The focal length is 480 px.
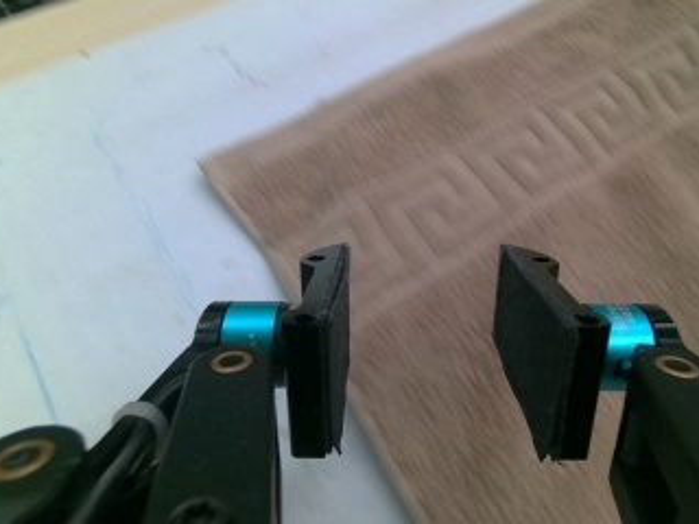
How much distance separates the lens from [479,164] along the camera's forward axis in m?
0.20

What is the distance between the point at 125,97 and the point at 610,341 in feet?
0.74

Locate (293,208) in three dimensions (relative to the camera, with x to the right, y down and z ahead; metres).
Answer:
(-0.022, -0.021, 0.192)

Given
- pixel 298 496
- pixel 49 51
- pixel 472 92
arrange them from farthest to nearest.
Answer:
1. pixel 49 51
2. pixel 472 92
3. pixel 298 496

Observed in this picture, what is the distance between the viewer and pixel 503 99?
21.8 centimetres

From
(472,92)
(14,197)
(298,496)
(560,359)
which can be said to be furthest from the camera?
(472,92)

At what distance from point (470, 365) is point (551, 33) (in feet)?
0.61

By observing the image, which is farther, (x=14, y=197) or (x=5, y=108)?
(x=5, y=108)

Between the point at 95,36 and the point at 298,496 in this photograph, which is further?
the point at 95,36

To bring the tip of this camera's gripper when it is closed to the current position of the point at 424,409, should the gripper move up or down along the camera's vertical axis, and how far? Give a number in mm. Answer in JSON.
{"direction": "down", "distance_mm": 41}

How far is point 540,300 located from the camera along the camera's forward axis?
3.30 inches

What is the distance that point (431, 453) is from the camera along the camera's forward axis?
5.79 inches

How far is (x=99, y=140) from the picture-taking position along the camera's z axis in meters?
0.21

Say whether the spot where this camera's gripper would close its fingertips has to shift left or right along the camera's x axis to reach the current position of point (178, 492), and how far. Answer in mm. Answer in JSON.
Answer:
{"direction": "left", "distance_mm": 34}

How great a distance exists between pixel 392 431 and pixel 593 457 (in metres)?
0.06

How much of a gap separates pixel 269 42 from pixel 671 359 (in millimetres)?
230

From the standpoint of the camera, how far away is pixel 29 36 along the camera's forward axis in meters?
0.26

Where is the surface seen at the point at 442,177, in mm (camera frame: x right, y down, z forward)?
(39, -35, 198)

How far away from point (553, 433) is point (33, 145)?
231 mm

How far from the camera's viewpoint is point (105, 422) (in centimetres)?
15.6

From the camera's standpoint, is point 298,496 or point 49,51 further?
point 49,51

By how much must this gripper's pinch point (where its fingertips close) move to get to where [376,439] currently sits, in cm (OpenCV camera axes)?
(-0.8, 4.9, 3.7)

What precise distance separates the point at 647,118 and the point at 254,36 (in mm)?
195

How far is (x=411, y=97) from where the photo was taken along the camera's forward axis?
0.22 m

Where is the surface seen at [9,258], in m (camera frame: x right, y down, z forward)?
(-0.128, -0.001, 0.186)

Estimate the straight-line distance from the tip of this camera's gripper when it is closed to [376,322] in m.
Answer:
0.06

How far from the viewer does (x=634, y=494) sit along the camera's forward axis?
67 millimetres
